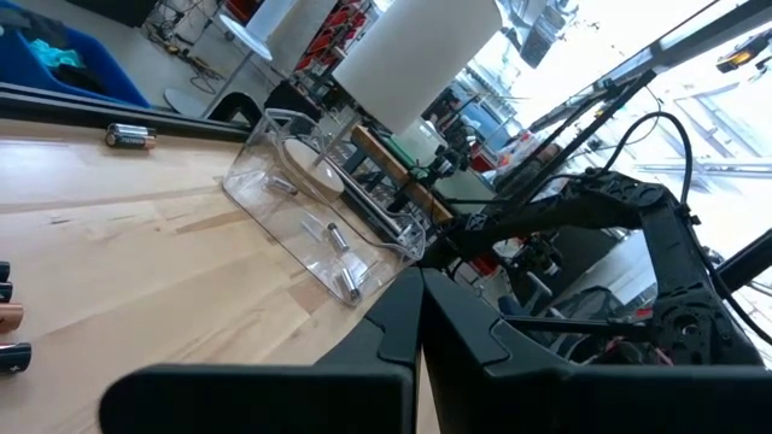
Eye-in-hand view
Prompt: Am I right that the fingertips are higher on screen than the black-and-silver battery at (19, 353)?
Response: yes

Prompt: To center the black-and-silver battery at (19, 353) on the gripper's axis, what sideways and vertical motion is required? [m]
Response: 0.194 to the left, 0.073 down

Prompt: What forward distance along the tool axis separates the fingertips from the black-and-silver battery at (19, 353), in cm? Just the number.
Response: 6.1

